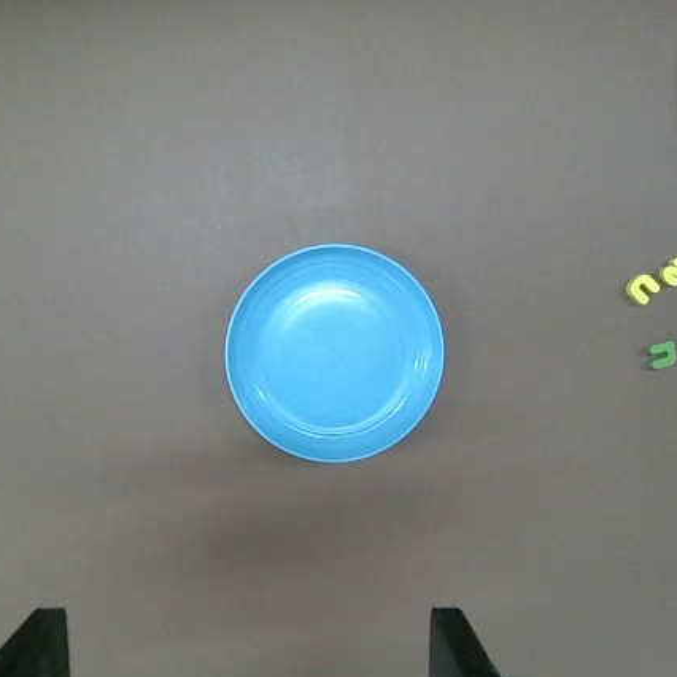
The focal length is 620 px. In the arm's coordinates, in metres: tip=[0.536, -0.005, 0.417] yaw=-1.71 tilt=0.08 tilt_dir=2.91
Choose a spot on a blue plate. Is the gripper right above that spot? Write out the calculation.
Blue plate: at (336, 334)
Where the gripper would land: (281, 378)
Offset right in the image ≈ 0.051 m
Offset up in the image ≈ 0.040 m
Image right, in the arm's axes = (cos(yaw), sin(yaw)) = (cos(-1.71), sin(-1.71)) = (-0.139, -0.990)
Image up, in the arm's axes = (-sin(yaw), cos(yaw)) = (0.990, -0.139)
Move = offset right · image right + offset up · image up = 0.051 · (-0.139, -0.990) + 0.040 · (0.990, -0.139) = (0.033, -0.056) m
Goal = tip + move = (0.536, -0.005) + (0.033, -0.056) = (0.569, -0.061) m
Length of the move = √(0.033² + (-0.056)²) = 0.065 m
Lined up (within 0.02 m)? 0.065 ≥ 0.02, so no
